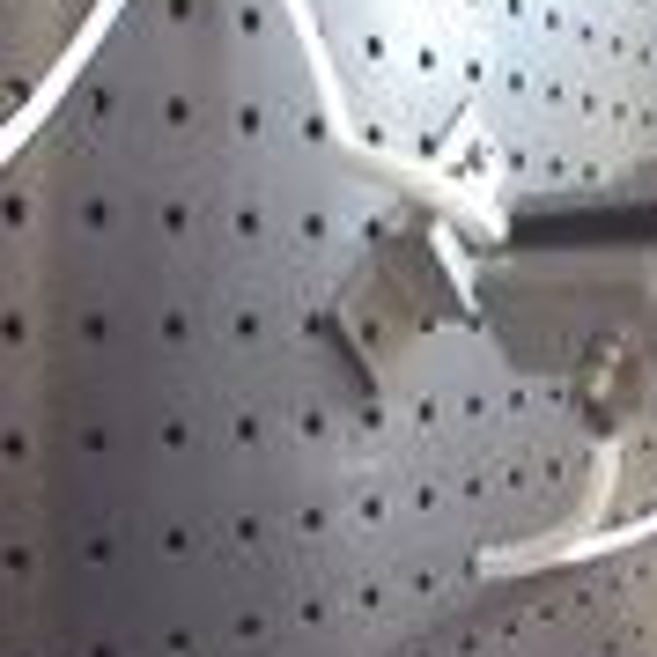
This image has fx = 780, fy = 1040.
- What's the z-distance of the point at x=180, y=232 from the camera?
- 23.1 cm.
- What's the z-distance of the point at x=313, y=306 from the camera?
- 25.8 cm.
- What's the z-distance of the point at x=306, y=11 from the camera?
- 23.2 cm.
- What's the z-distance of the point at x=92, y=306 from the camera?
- 21.6 cm.
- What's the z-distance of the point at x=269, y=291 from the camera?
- 24.8 cm.
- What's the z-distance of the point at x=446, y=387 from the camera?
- 29.1 cm.
